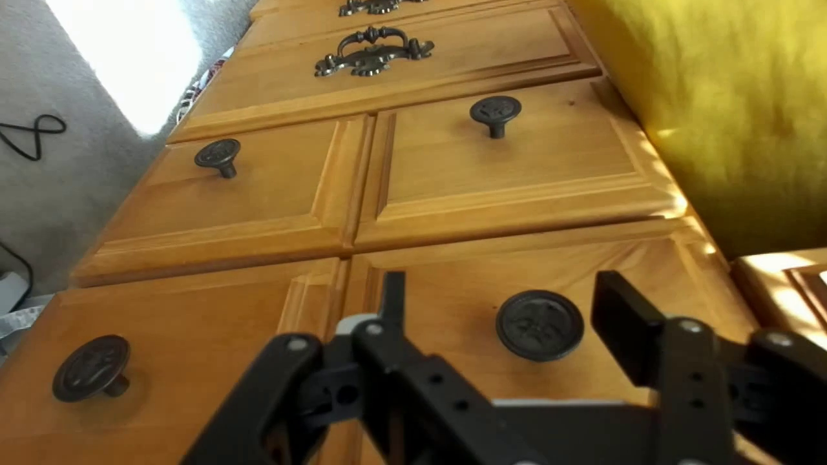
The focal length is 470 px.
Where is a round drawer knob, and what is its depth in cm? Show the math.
Location: (540, 326)
Edges: (497, 315), (582, 336)
Size in pixels = √((582 − 497)² + (336 − 315)²) = 88 px
Physical size ≈ 3.2 cm
Depth = focal length × physical size ÷ size in pixels = 470 × 3.2 ÷ 88 = 17.1 cm
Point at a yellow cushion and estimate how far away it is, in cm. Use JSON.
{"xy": [717, 117], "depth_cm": 26.8}
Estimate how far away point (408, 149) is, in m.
0.311
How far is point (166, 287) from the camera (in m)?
0.261
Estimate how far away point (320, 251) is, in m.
0.262
